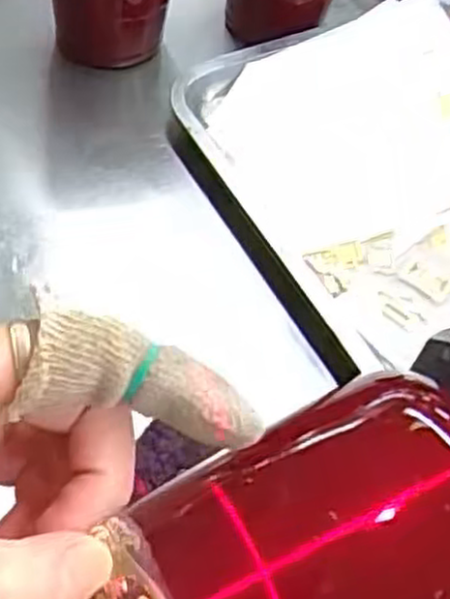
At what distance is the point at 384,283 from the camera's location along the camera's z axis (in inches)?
16.28

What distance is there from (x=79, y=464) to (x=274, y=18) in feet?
1.418

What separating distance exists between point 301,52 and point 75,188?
18.6 cm

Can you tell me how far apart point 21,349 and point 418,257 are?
0.953 feet

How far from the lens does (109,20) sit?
477 mm

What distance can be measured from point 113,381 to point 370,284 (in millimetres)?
248

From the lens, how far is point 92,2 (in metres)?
0.464

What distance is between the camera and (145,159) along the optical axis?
0.457 meters

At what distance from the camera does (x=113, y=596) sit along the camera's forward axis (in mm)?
194

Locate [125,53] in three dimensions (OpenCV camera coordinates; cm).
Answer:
(-6.9, -17.0, 50.3)

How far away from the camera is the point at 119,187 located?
17.64 inches

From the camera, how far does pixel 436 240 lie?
436 mm

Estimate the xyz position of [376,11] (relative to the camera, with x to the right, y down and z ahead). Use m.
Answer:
(0.110, -0.207, 0.526)

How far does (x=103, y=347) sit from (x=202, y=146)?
10.95 inches

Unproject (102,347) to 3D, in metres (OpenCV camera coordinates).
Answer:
(-0.030, 0.011, 0.187)

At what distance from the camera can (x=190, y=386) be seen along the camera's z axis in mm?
193

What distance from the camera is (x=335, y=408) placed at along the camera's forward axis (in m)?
0.233
